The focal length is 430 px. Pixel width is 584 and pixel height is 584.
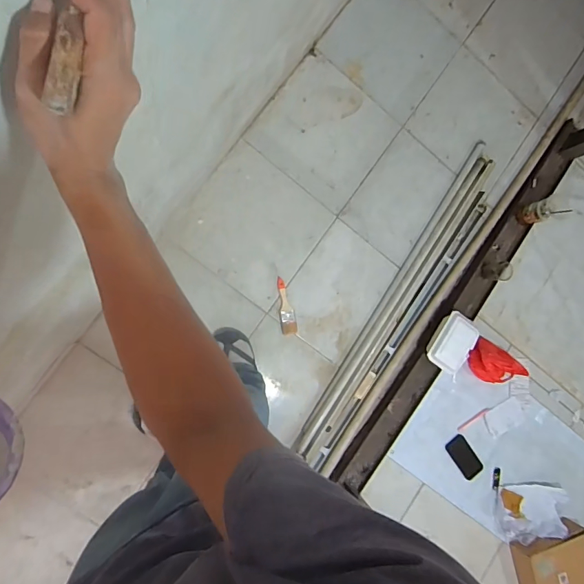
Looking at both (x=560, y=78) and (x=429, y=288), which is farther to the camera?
(x=560, y=78)

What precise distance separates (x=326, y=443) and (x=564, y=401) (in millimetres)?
940

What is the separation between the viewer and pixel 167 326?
1.178 feet

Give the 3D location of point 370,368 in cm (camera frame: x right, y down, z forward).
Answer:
(26.3, 25.6, 142.6)

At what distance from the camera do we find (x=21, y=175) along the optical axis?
42.1 cm

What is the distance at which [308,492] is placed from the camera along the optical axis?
10.69 inches

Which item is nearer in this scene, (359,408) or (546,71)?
(359,408)

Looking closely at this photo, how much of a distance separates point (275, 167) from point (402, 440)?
3.368ft

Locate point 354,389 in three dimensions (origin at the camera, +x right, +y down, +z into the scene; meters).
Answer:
(0.206, 0.325, 1.412)

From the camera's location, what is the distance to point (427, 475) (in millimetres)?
1491

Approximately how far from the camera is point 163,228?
1226 mm

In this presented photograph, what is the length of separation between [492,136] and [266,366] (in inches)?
45.21

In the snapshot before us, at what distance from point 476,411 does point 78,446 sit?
1.314 metres

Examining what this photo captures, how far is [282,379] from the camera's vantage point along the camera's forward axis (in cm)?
138.2

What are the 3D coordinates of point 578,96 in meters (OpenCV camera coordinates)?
(1.067, -0.727, 1.640)

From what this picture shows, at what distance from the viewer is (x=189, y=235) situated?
134.0 centimetres

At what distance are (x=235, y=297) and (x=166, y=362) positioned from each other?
1009 mm

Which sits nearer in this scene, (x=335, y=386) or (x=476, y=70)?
(x=335, y=386)

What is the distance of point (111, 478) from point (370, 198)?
3.938 feet

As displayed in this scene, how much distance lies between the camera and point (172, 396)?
0.350 m

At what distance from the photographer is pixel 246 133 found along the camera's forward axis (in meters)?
1.385
